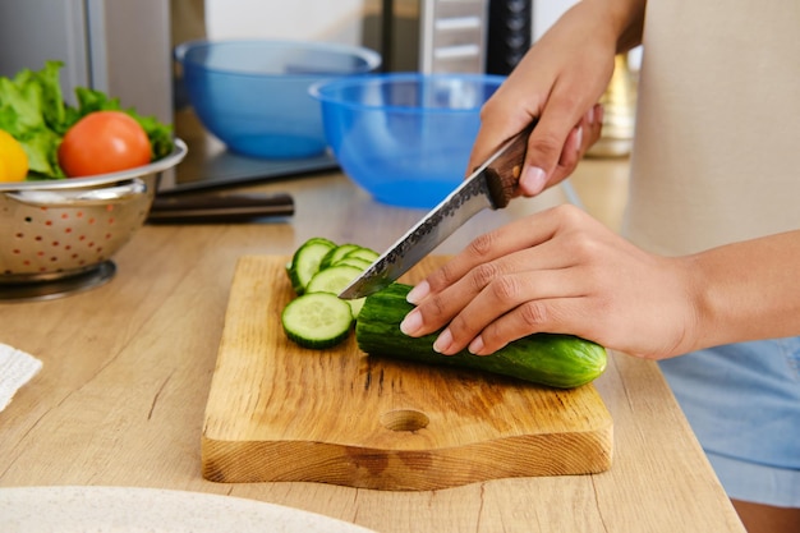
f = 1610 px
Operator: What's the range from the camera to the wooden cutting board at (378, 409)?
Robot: The camera is 98.0 centimeters from the wooden cutting board at (378, 409).
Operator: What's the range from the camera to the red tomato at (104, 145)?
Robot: The camera is 118.1 centimeters from the red tomato at (104, 145).
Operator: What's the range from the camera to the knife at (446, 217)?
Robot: The camera is 109.5 centimeters from the knife at (446, 217).
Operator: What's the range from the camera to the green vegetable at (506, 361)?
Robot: The camera is 100.6 centimeters from the green vegetable at (506, 361).
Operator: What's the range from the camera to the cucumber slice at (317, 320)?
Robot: The camera is 107.2 centimeters from the cucumber slice at (317, 320).
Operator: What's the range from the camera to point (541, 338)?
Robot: The camera is 100.2 centimeters from point (541, 338).
